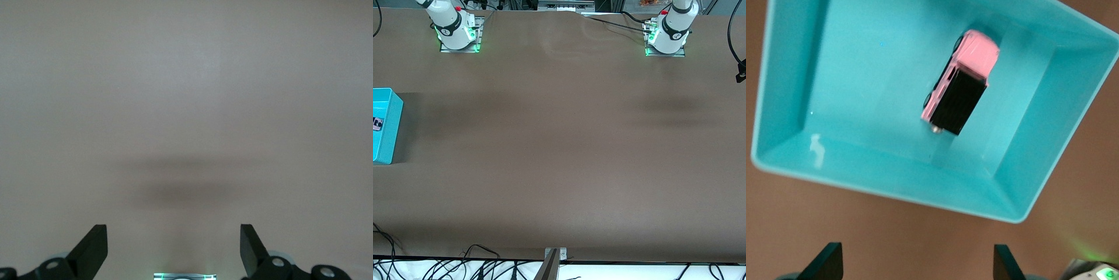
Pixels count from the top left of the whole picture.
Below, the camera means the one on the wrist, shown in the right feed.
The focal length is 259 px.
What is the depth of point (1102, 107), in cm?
40.4
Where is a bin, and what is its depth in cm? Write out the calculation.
Pixel: (796, 164)
Edges: (763, 53), (1081, 119)
Apparent size = √((1081 - 763)² + (119 - 53)²) = 325 px
True size ≈ 32.1 cm
Depth = focal length · true size / apparent size = 259 · 32.1 / 325 = 25.6 cm
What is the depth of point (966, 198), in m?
0.35
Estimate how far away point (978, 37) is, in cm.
30.2
